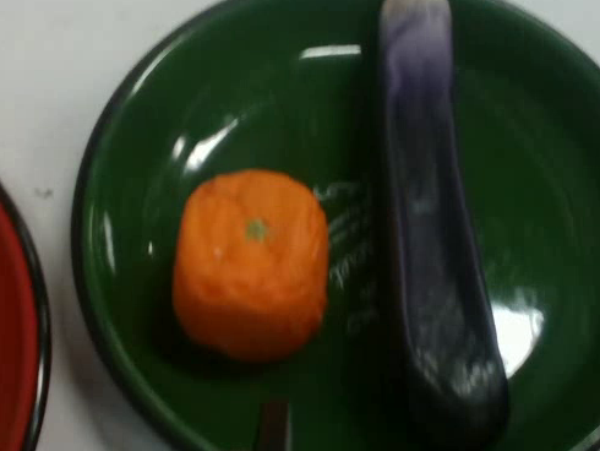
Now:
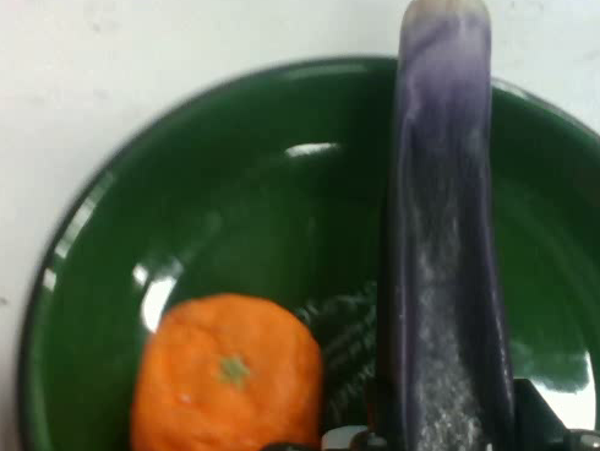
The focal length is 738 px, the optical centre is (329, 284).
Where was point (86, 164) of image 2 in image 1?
[115, 75]
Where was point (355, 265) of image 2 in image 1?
[354, 157]
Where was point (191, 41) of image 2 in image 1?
out of view
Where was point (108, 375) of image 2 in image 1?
[147, 249]
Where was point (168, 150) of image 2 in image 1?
[189, 55]
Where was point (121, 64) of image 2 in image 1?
out of view
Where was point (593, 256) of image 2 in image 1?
[561, 146]
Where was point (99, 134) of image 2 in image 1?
[125, 47]
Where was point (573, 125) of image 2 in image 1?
[543, 29]
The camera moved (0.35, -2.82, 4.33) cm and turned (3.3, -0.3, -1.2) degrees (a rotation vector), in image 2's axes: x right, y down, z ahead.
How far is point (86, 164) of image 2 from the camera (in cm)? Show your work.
In image 1: (115, 75)
Lens distortion: small
With the camera's turn undone = (115, 75) rotated by (-3.3, 0.3, 1.2) degrees = (126, 116)
Parallax in y = 116 - 164 = -48 px
Pixels from centre = 116 - 284 = -168 px
Depth = (focal length × move down - pixels from centre × move ahead) / parallax = (738 × (-2.82) - (-168) × 4.33) / (-48) = (-2081.16 - (-727.44)) / (-48) = -1353.72 / (-48) = 28.2 cm
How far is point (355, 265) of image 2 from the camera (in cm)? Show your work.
In image 1: (354, 157)
Lens distortion: small
With the camera's turn undone = (354, 157) rotated by (-3.3, 0.3, 1.2) degrees = (360, 201)
Parallax in y = 201 - 265 = -64 px
Pixels from centre = 201 - 284 = -83 px
Depth = (focal length × move down - pixels from centre × move ahead) / parallax = (738 × (-2.82) - (-83) × 4.33) / (-64) = (-2081.16 - (-359.39)) / (-64) = -1721.77 / (-64) = 26.9 cm
